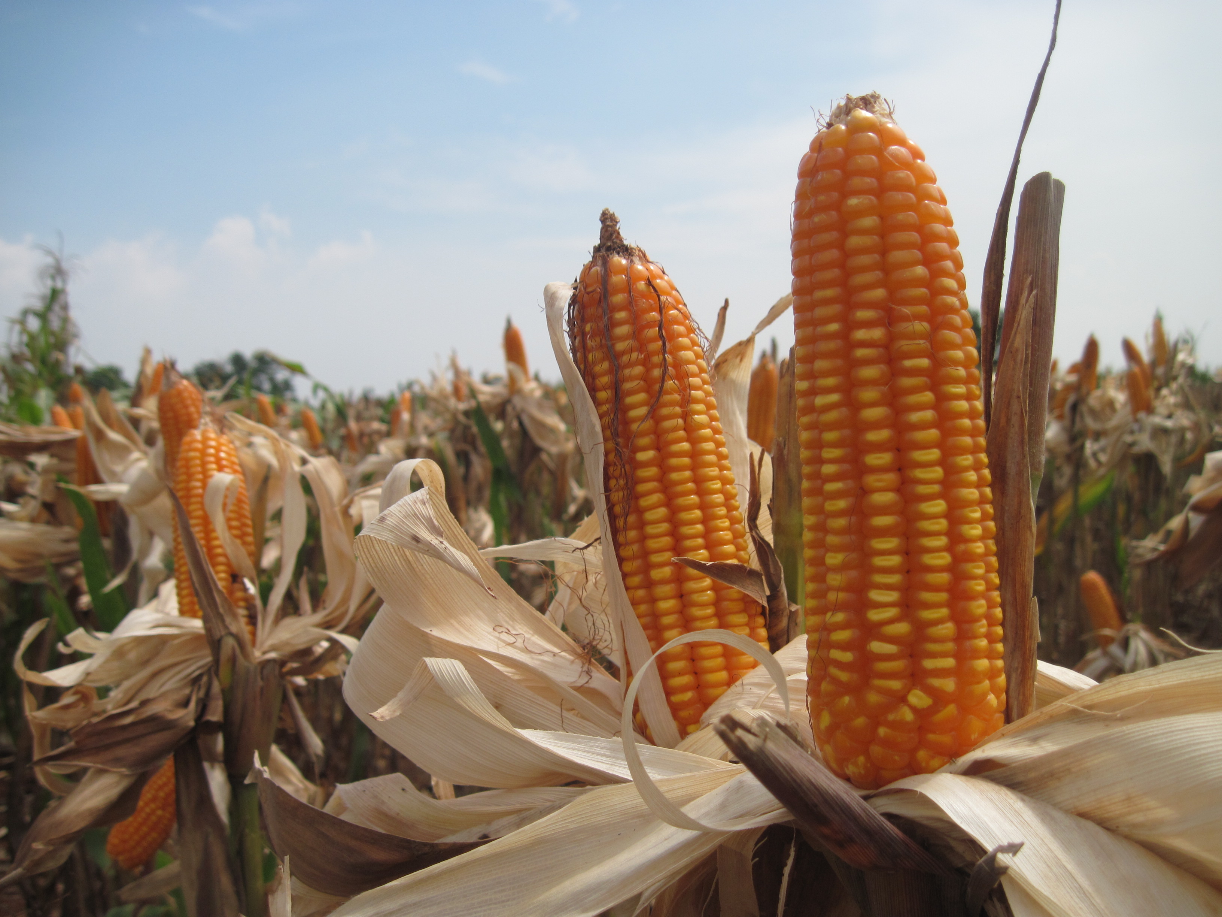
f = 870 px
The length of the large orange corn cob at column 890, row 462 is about 189 mm.
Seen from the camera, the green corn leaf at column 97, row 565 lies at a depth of 557 mm.
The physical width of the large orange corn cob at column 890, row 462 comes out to 51 mm.
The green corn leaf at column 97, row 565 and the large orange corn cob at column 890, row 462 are 520 mm apart.
